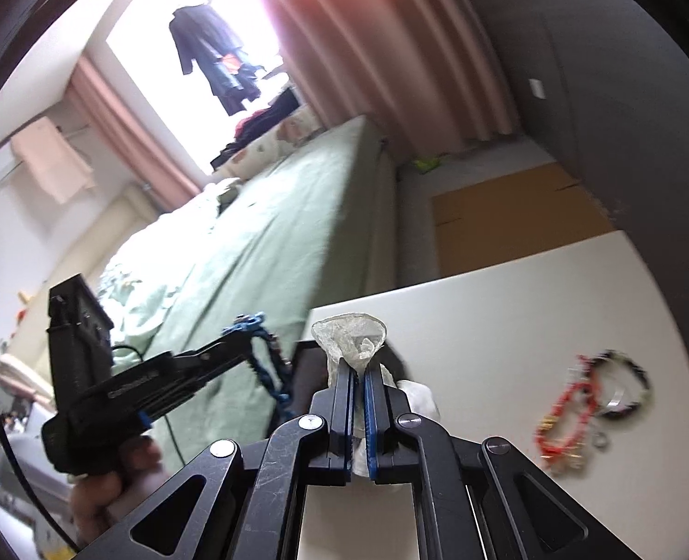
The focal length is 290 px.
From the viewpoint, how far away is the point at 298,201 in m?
0.84

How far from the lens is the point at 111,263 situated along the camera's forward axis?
3.393 ft

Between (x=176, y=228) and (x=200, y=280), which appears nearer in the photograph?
(x=200, y=280)

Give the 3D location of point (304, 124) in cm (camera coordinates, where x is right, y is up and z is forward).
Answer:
(-24.4, 94.2, 153.4)

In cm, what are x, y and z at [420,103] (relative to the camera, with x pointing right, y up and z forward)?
(38.1, 91.6, 123.2)

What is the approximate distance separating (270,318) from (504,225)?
2.898 feet

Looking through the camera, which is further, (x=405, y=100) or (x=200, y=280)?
(x=405, y=100)

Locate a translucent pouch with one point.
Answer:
(351, 336)

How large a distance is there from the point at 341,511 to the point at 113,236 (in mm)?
2454

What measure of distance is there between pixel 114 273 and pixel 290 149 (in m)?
1.24

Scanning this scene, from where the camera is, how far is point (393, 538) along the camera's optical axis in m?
0.16

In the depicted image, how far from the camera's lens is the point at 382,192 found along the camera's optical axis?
3.520ft

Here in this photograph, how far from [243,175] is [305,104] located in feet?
2.23

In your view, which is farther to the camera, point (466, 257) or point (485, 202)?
point (485, 202)

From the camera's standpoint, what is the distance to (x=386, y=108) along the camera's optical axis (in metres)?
1.33

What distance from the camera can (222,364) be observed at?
0.18m

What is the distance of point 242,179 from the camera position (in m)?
1.83

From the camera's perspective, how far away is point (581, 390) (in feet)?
0.52
